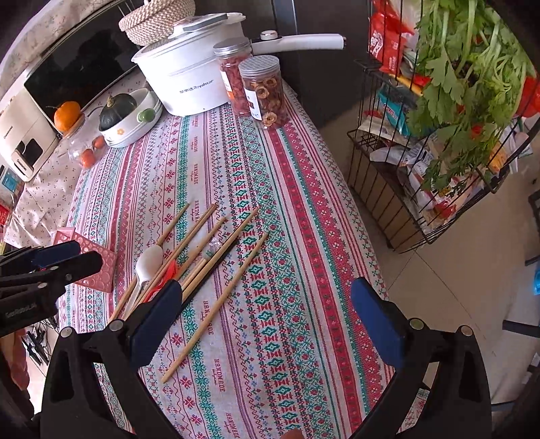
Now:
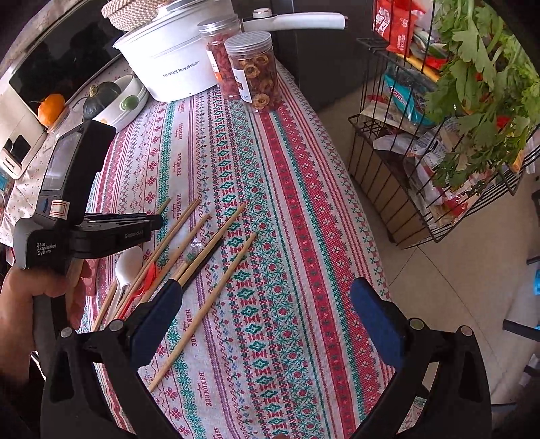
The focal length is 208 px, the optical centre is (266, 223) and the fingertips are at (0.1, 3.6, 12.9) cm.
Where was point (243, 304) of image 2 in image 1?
[256, 294]
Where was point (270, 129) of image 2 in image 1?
[278, 144]
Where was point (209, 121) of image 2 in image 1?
[222, 135]
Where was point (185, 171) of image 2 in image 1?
[202, 179]
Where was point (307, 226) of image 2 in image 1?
[311, 226]
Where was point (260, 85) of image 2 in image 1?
[269, 105]
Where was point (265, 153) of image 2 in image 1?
[274, 165]
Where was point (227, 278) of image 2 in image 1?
[242, 272]
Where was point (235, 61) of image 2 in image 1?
[247, 82]
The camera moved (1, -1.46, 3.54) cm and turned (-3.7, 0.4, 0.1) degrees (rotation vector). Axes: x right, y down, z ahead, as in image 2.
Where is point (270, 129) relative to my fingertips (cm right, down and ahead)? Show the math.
In image 1: (278, 144)
Lens distortion: small
With the camera's turn undone = (278, 144) rotated by (3.7, -0.4, -0.1) degrees = (277, 128)
Shift in x = 277 - 270 = 7 px, too small to triangulate
Depth ≈ 26.4 cm
Right of the camera ≈ 0.6 cm
Down from the camera ≈ -12.7 cm
Offset = (right, down, depth) - fingertips = (0.6, -12.7, 26.4) - (0.1, 3.6, 12.9) = (0.5, -16.3, 13.5) cm
If I closed now, would that point be between the fingertips? no
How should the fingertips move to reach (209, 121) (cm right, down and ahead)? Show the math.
In image 1: (222, 135)
Lens distortion: too large to triangulate
Depth ≈ 29.0 cm
Right of the camera ≈ -8.9 cm
Down from the camera ≈ -16.0 cm
Offset = (right, down, depth) - fingertips = (-8.9, -16.0, 29.0) - (0.1, 3.6, 12.9) = (-9.0, -19.6, 16.1) cm
If I closed now, would that point be between the fingertips? no
